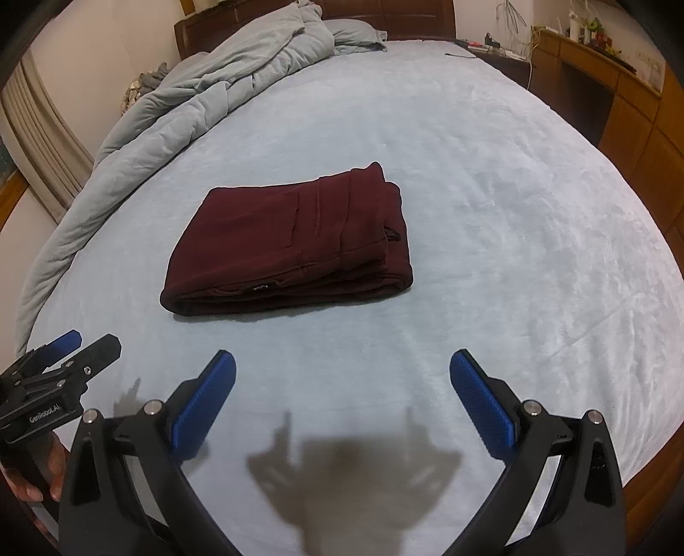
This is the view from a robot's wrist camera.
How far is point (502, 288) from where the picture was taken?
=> Approx. 25.1 centimetres
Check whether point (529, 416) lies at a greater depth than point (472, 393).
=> No
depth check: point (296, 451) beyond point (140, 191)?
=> No
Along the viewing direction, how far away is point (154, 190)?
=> Approx. 53.9 centimetres
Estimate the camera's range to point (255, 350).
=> Approx. 27.1 centimetres
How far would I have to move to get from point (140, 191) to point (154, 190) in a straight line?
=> Approx. 8.5 centimetres
